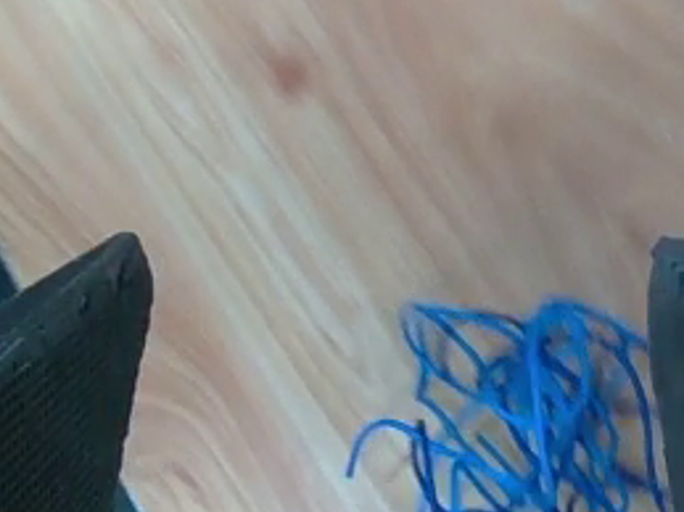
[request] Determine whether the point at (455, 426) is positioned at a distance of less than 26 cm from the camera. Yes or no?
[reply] No
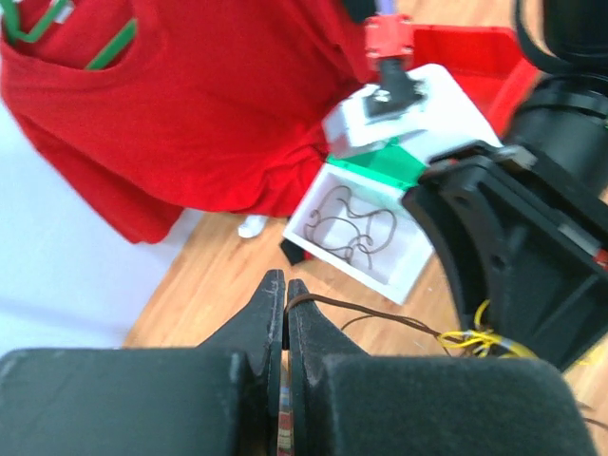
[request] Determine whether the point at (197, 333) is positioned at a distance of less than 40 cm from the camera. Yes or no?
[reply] No
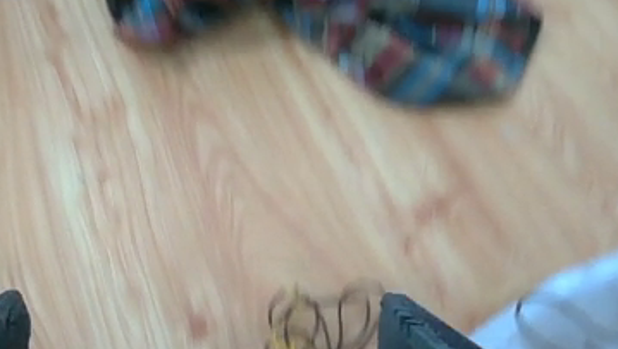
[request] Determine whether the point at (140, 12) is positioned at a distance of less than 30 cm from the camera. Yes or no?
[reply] No
